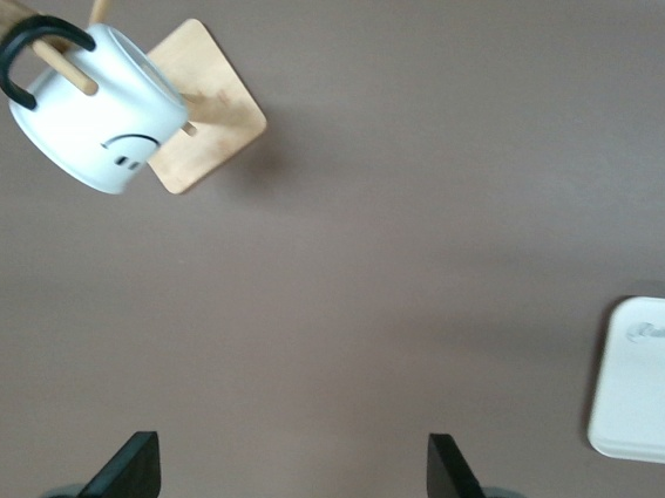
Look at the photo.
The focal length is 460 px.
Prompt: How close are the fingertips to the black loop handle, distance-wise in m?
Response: roughly 0.293 metres

